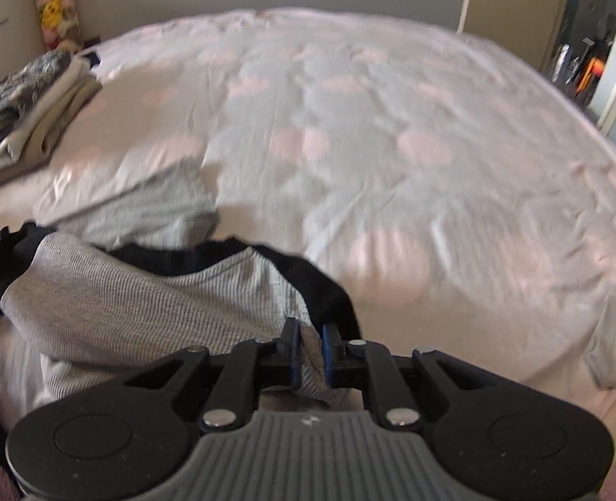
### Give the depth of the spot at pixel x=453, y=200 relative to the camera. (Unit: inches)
11.4 inches

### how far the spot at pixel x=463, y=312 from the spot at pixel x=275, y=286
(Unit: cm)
15.2 centimetres

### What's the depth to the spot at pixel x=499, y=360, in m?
0.193 metres

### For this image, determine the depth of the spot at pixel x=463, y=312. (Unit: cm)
22.0 centimetres

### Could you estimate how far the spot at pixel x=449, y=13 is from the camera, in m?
1.271 metres

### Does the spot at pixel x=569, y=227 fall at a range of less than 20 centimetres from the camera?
Nope

